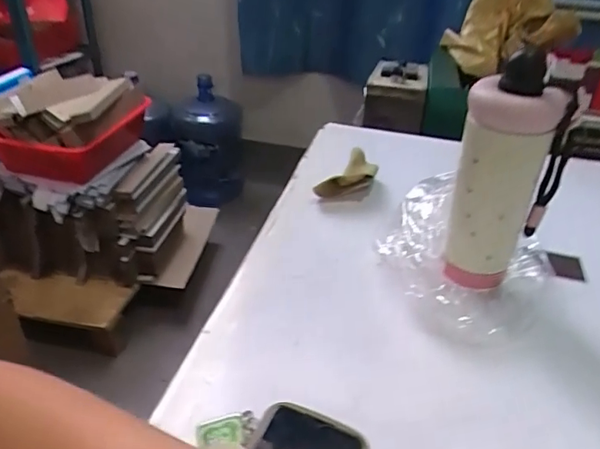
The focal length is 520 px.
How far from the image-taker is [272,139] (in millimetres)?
2216

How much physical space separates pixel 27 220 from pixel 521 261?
4.191 feet

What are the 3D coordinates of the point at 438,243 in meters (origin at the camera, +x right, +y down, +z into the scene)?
(0.137, 0.019, 0.519)

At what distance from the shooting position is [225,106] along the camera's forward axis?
202.8cm

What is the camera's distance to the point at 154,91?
222.1cm

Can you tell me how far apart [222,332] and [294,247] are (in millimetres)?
147

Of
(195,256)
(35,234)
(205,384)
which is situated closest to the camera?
(205,384)

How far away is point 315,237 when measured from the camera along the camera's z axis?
0.611 meters

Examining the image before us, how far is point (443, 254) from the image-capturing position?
0.521 meters

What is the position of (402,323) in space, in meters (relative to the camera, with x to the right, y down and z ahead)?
(0.095, 0.092, 0.485)

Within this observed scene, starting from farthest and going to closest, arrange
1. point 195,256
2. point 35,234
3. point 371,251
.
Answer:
point 195,256 → point 35,234 → point 371,251

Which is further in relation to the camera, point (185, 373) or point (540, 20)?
point (540, 20)

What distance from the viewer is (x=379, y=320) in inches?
19.36

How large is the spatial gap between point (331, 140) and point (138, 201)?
764 mm

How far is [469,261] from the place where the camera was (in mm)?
521

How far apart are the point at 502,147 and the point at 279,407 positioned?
0.287m

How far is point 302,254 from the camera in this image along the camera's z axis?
58.4 centimetres

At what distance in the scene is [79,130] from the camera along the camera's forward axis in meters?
1.265

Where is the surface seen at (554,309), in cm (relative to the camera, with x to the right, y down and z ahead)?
(26.0, 8.7, 53.5)

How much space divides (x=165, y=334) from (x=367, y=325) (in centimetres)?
126.7

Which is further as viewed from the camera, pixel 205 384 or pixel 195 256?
pixel 195 256

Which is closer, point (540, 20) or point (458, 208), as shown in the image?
point (458, 208)

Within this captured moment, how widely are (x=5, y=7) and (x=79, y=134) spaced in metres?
0.738
